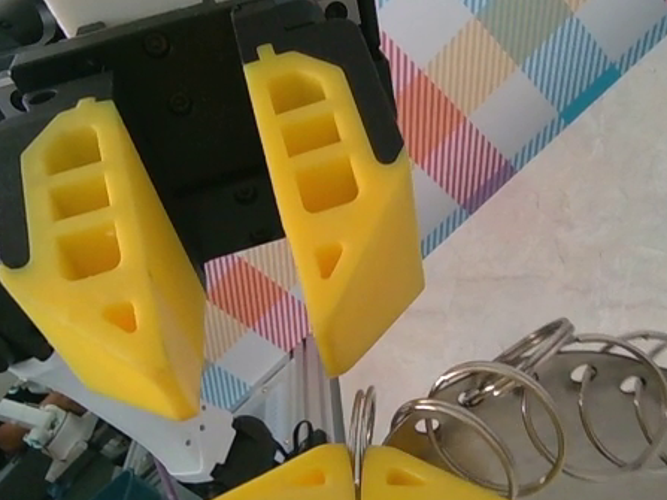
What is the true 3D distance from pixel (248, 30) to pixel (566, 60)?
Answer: Somewhere around 27.5 in.
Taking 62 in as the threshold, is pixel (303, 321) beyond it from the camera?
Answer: no
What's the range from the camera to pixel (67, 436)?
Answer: The camera is 54.0 in from pixel (67, 436).
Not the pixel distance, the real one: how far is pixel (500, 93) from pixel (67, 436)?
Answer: I get 48.1 in.
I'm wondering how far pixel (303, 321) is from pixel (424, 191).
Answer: Just about 10.4 in.
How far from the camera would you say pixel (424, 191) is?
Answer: About 31.3 in from the camera.
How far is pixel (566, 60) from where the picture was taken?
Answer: Estimated at 28.6 in.
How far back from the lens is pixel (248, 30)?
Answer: 5.1 in from the camera.
